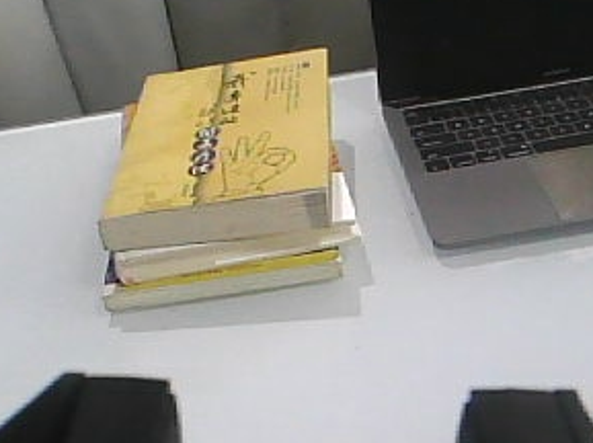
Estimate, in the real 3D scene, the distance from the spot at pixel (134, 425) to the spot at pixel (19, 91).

999 mm.

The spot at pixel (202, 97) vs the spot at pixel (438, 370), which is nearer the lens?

The spot at pixel (438, 370).

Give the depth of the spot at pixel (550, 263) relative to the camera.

626 mm.

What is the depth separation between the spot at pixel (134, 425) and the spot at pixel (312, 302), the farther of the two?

525 mm.

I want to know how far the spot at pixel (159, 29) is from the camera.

1148 mm.

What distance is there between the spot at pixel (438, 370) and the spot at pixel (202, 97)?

297 mm.

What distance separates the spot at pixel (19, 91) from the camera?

1053 mm.

